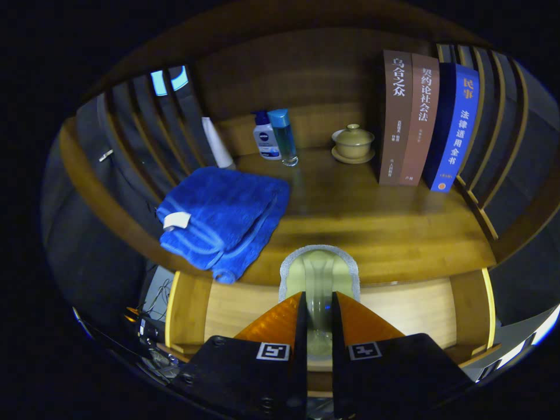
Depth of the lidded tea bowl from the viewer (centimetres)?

30.6

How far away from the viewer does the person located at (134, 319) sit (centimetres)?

person not found

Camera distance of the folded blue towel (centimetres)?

24.3

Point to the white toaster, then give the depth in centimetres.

can't see any white toaster

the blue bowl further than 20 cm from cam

not visible

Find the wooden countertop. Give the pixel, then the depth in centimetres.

(385, 227), 23.4 cm

